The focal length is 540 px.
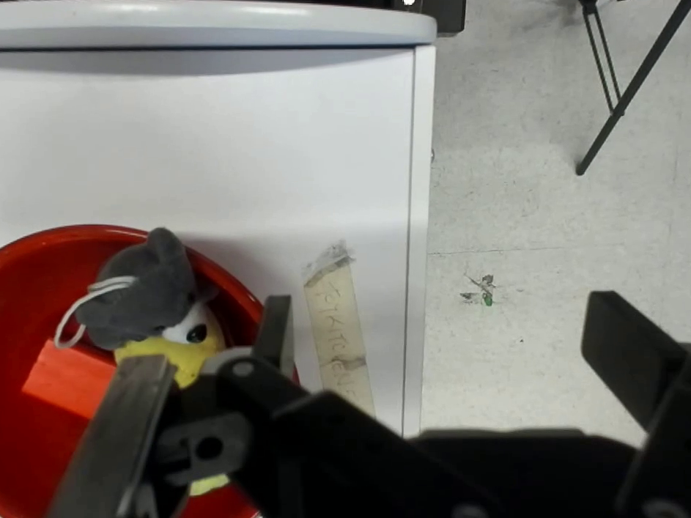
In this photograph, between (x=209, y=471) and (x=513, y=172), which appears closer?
(x=209, y=471)

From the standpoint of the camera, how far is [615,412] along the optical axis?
1.273 metres

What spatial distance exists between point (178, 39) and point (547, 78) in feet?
3.303

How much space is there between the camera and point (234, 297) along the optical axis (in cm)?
21.6

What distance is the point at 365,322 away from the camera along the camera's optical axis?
275mm

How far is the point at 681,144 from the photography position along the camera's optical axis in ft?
3.650

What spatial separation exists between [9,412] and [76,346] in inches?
1.62

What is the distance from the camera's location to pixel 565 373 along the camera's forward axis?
1249mm

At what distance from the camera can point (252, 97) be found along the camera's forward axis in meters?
0.247

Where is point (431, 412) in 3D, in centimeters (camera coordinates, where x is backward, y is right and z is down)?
(-128.7, 20.5, 36.8)

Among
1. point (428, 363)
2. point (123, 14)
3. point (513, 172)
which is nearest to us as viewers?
point (123, 14)

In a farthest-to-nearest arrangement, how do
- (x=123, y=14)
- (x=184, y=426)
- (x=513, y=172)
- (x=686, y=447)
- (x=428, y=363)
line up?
(x=428, y=363) > (x=513, y=172) > (x=123, y=14) > (x=184, y=426) > (x=686, y=447)

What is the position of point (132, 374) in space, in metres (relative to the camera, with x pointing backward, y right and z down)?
(-0.111, -0.044, 0.024)

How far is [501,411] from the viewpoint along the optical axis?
1.279 metres

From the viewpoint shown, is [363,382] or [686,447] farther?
[363,382]

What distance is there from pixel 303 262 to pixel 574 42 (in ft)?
3.317

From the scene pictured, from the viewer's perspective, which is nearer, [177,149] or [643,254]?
[177,149]

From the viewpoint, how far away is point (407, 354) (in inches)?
10.99

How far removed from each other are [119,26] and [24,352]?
161mm

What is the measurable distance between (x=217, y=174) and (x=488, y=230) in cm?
97.0

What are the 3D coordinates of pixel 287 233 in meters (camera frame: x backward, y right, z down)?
(-0.263, -0.028, -0.013)

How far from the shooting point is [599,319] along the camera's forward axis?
15.4 cm
